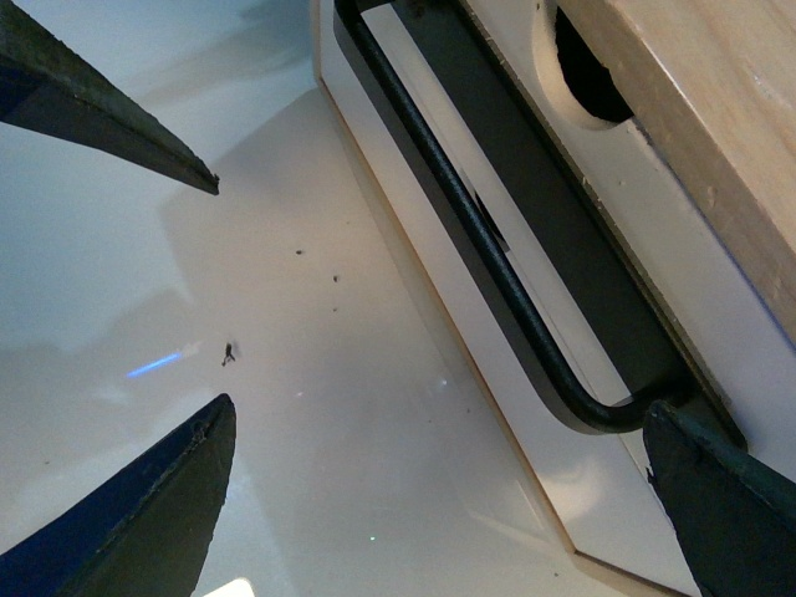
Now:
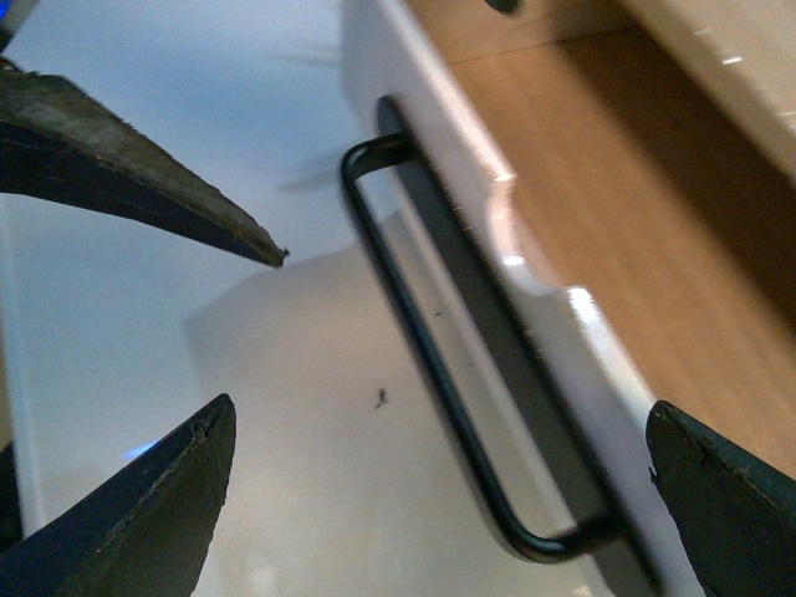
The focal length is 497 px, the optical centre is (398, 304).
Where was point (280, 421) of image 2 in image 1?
[156, 362]
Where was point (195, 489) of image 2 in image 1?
on the gripper
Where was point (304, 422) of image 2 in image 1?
[184, 364]
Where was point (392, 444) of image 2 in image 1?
[286, 392]
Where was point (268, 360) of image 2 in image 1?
[146, 290]
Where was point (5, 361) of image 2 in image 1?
out of view
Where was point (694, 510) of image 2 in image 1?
on the gripper
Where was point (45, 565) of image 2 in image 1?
on the gripper
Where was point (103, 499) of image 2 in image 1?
on the gripper
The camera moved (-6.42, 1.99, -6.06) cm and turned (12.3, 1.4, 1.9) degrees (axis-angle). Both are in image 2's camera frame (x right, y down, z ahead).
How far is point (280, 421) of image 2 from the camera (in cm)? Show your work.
Match in image 1: (156, 362)
Lens distortion: small
With the camera's turn undone = (156, 362) rotated by (-12.3, -1.4, -1.9) degrees = (132, 485)
Parallax in x = 132 - 280 = -148 px
Pixels from centre = 132 - 398 = -266 px
Depth = (focal length * move right - pixels from centre * move ahead) / parallax = (497 * (-6.42) - (-266) * (-6.06)) / (-148) = (-3190.74 - 1611.96) / (-148) = -4802.7 / (-148) = 32.5 cm
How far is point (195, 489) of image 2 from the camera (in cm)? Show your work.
Match in image 1: it moves with the camera, so can't triangulate
Estimated depth ≈ 8.3 cm
